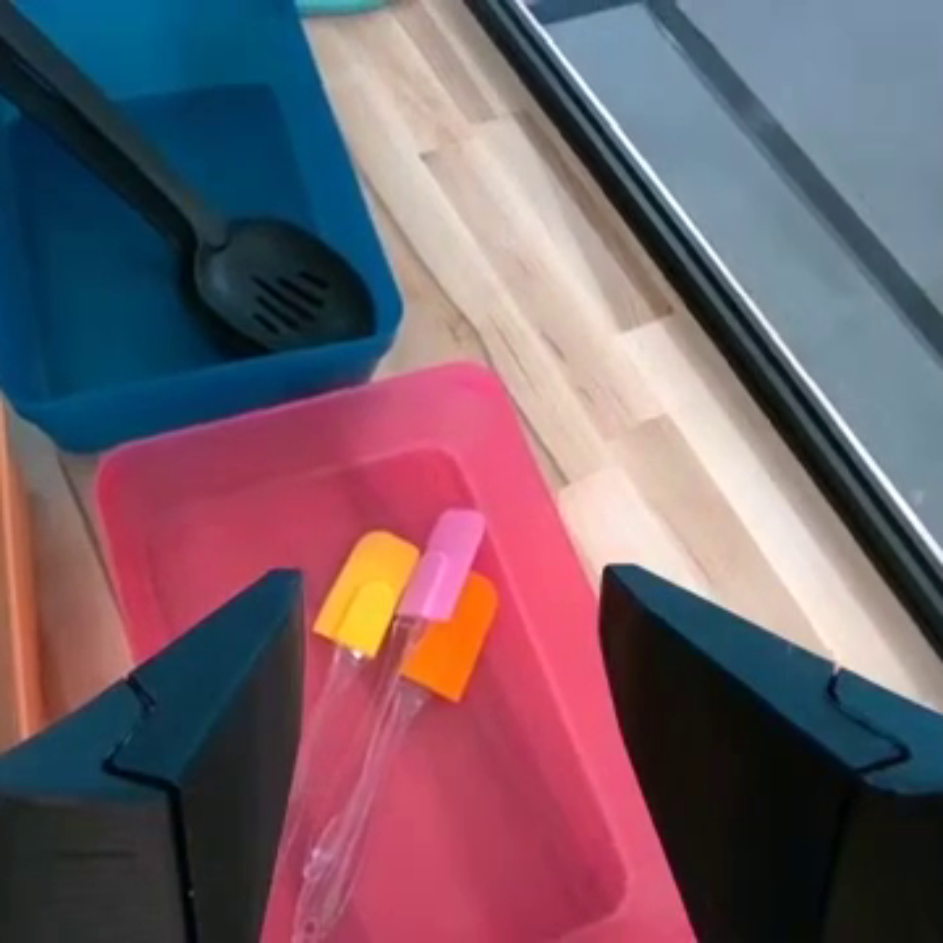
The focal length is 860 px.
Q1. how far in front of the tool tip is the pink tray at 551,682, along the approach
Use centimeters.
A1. Roughly 24.4 cm.

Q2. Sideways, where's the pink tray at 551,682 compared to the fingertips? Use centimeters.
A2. 6.5 cm to the right, roughly.

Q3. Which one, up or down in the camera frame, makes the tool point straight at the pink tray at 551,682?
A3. Down from the camera's view.

